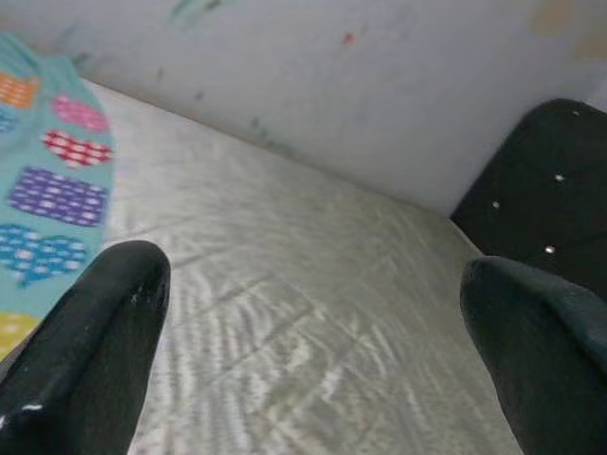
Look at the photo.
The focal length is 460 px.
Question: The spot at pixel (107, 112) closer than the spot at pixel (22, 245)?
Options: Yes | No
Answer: No

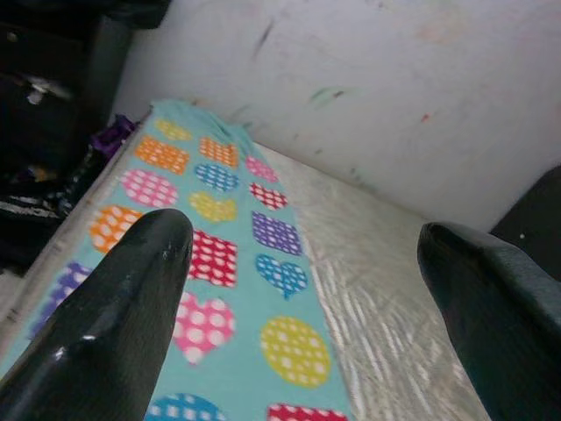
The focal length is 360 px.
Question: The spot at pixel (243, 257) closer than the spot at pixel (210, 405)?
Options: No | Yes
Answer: No

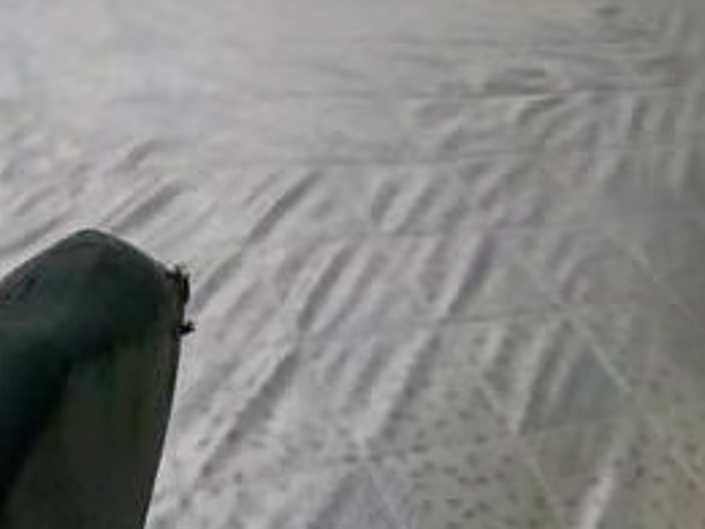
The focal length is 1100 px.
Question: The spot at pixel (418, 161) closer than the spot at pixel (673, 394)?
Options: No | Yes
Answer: No

